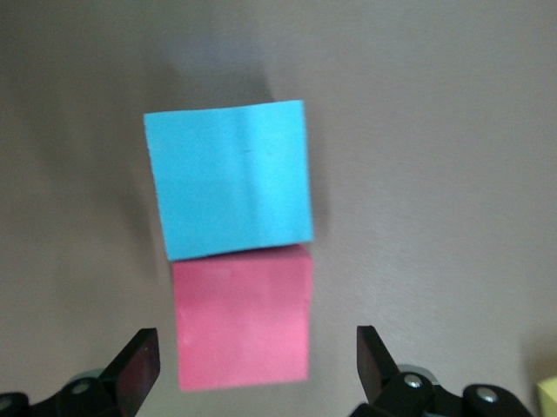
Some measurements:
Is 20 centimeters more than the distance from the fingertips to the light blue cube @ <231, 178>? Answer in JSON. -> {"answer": true}
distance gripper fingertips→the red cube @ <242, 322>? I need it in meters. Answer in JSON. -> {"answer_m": 0.020}
